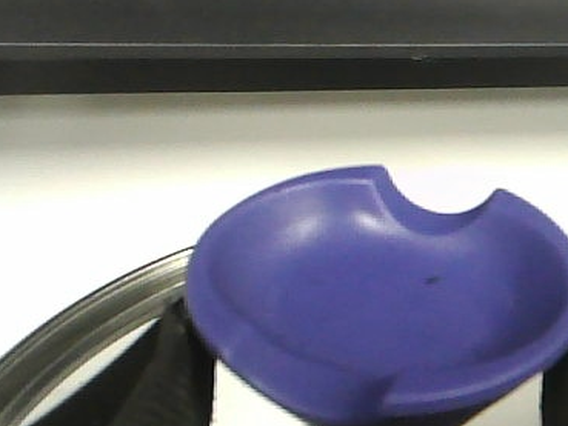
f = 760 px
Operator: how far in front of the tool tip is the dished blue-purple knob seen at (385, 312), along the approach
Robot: 0.6 cm
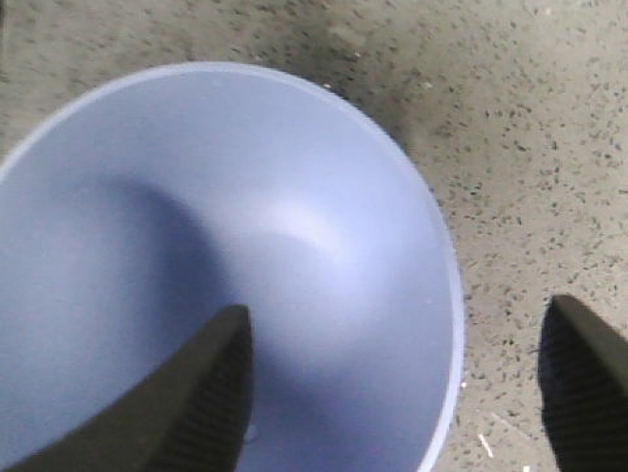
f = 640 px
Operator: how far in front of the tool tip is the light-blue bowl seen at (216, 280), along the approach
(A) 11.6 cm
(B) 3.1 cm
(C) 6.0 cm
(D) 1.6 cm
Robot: A
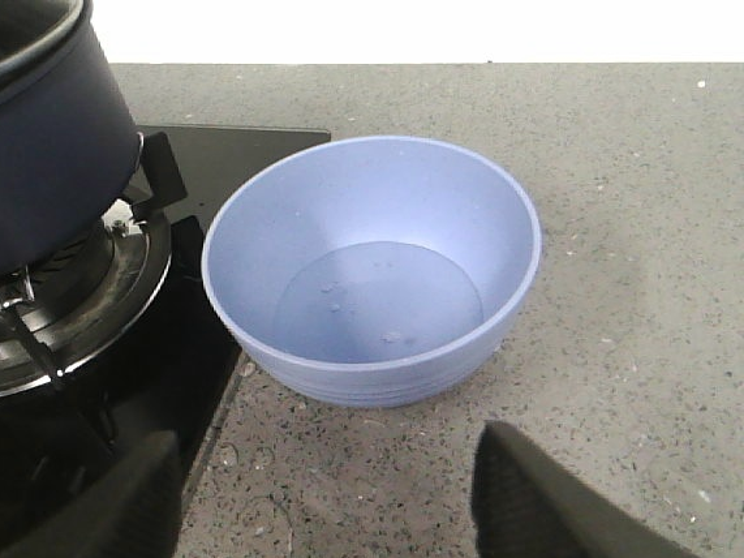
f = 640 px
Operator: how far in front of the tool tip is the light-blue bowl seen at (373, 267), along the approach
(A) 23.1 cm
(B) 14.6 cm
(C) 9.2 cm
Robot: A
